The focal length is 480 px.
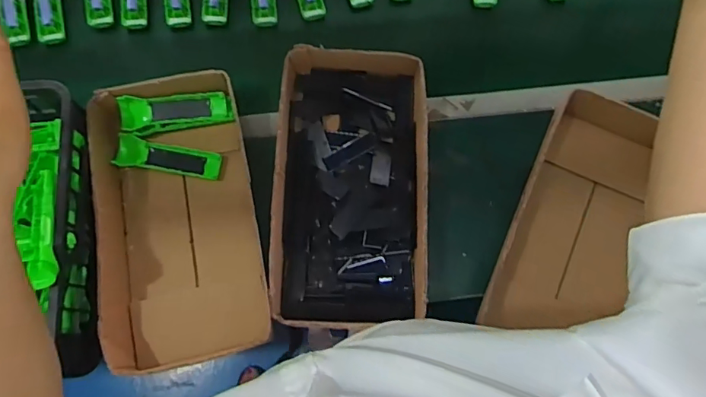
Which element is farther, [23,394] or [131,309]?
[131,309]

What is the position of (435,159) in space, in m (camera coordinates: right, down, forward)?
(0.139, -0.066, 0.819)

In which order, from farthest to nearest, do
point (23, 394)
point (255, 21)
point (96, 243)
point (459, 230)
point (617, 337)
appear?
point (255, 21) > point (459, 230) > point (96, 243) > point (23, 394) > point (617, 337)

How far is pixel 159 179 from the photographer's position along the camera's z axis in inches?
31.03

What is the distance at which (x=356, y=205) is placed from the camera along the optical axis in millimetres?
752

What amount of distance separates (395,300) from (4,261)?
0.536 metres

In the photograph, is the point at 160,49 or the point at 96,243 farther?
the point at 160,49

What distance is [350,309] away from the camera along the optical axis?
0.733 m

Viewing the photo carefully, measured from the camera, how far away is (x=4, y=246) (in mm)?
280

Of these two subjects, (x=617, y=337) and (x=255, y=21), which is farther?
(x=255, y=21)

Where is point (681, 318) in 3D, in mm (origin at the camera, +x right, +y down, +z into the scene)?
(132, 48, 195)

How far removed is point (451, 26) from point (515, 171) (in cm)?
30.3

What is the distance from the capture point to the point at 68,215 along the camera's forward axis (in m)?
0.687

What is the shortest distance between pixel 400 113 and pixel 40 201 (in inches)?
21.33

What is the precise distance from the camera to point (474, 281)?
75.1cm

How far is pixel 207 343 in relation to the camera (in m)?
0.737

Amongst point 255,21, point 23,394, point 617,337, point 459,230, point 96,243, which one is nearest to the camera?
point 617,337

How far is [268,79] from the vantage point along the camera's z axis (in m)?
0.874

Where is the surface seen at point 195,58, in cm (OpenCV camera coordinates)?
(-28.1, -25.1, 86.8)

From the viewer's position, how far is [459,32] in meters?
0.897

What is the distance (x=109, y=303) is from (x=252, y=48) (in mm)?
491

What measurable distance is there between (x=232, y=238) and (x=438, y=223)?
335 millimetres

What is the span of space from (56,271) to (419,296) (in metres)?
0.478
